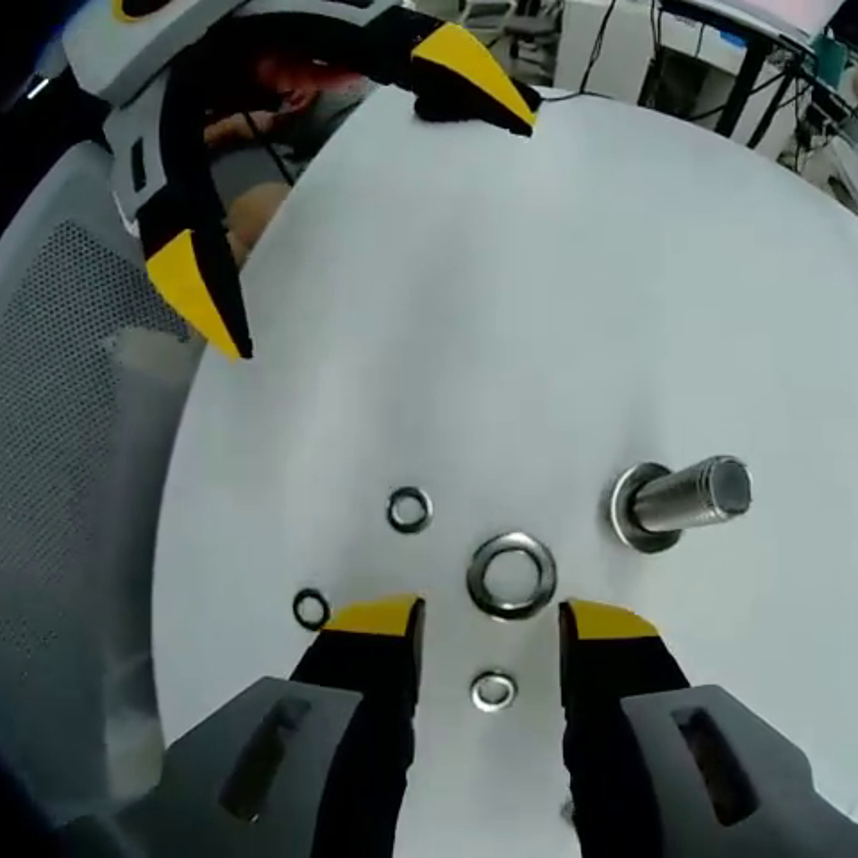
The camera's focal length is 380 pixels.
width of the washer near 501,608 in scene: 3 cm
